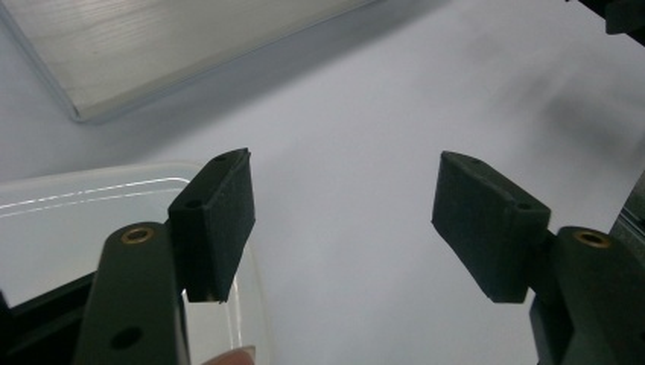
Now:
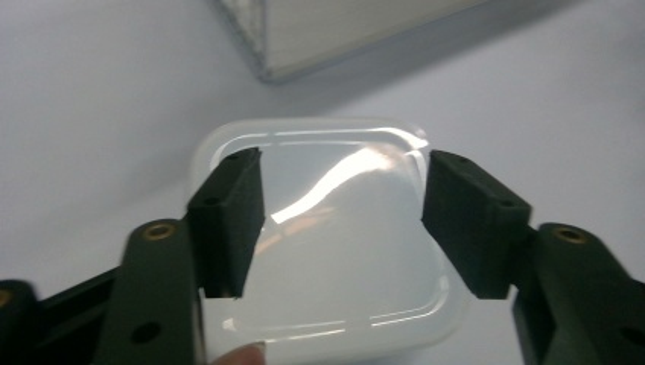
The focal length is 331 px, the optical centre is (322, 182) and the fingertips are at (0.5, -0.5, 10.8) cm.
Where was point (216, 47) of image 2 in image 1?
[13, 86]
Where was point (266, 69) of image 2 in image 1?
[75, 108]
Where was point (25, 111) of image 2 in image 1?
out of view
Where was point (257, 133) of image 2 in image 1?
[62, 192]
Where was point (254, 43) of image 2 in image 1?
[57, 79]
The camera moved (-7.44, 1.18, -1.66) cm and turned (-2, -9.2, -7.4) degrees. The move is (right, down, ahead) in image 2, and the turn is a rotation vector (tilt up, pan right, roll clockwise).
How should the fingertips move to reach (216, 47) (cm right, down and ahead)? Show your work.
In image 1: (13, 86)
Lens distortion: small
Without the rotation = (13, 86) rotated by (2, 9.2, 7.4) degrees = (111, 54)
Disparity in x = 111 − 216 = -105 px
Pixels from centre = 111 − 322 = -211 px
Depth = (focal length × move right − pixels from centre × move ahead) ÷ disparity = (331 × (-7.44) − (-211) × (-1.66)) ÷ (-105) = (-2462.64 − 350.26) ÷ (-105) = -2812.9 ÷ (-105) = 26.8 cm
Right of the camera = (x − centre x) × depth ÷ focal length = (216 − 322) × 26.8 ÷ 331 = -8.6 cm
Down from the camera = (y − centre y) × depth ÷ focal length = (47 − 182) × 26.8 ÷ 331 = -10.9 cm
From the fingertips = (right, down, depth) − fingertips = (-8.6, -10.9, 26.8) − (0.5, -0.5, 10.8) = (-9.1, -10.4, 16.0) cm
Between the fingers? no
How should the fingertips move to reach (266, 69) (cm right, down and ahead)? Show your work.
In image 1: (75, 108)
Lens distortion: small
Without the rotation = (75, 108) rotated by (2, 9.2, 7.4) degrees = (158, 78)
Disparity in x = 158 − 266 = -108 px
Pixels from centre = 158 − 322 = -164 px
Depth = (focal length × move right − pixels from centre × move ahead) ÷ disparity = (331 × (-7.44) − (-164) × (-1.66)) ÷ (-108) = (-2462.64 − 272.24) ÷ (-108) = -2734.88 ÷ (-108) = 25.3 cm
Right of the camera = (x − centre x) × depth ÷ focal length = (266 − 322) × 25.3 ÷ 331 = -4.3 cm
Down from the camera = (y − centre y) × depth ÷ focal length = (69 − 182) × 25.3 ÷ 331 = -8.6 cm
From the fingertips = (right, down, depth) − fingertips = (-4.3, -8.6, 25.3) − (0.5, -0.5, 10.8) = (-4.8, -8.1, 14.5) cm
Between the fingers? no
